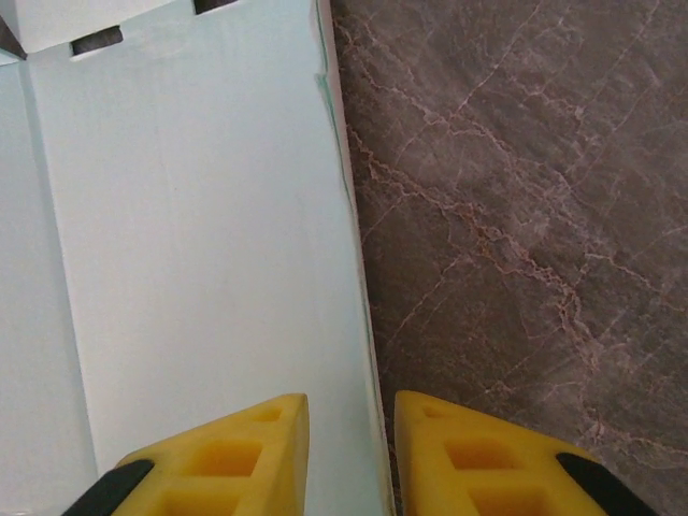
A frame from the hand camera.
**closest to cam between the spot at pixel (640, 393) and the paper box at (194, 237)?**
It's the spot at pixel (640, 393).

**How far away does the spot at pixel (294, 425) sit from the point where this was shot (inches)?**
Approximately 3.0 inches.

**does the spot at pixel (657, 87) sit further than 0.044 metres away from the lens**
Yes

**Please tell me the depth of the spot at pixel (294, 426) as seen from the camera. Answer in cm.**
Its depth is about 7.5 centimetres.

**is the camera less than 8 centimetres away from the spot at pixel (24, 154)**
No

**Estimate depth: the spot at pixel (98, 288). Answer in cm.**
Depth: 13.3 centimetres.

